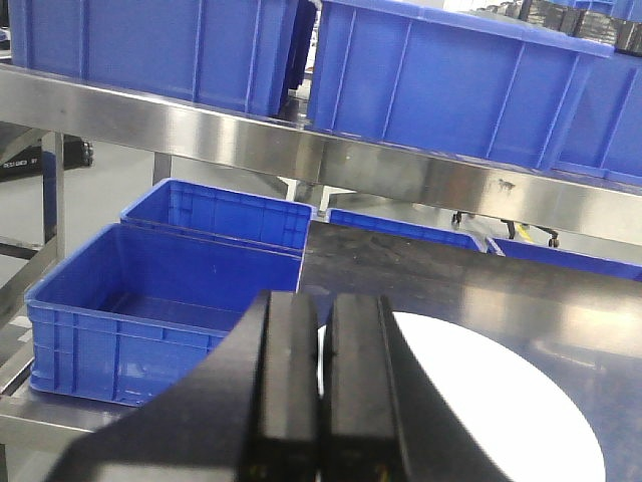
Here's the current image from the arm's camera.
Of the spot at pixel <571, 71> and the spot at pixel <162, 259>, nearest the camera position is the spot at pixel <571, 71>.
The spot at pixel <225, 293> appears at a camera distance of 1127 mm.
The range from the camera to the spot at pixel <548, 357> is 409 mm.
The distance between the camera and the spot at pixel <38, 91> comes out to 563 mm.
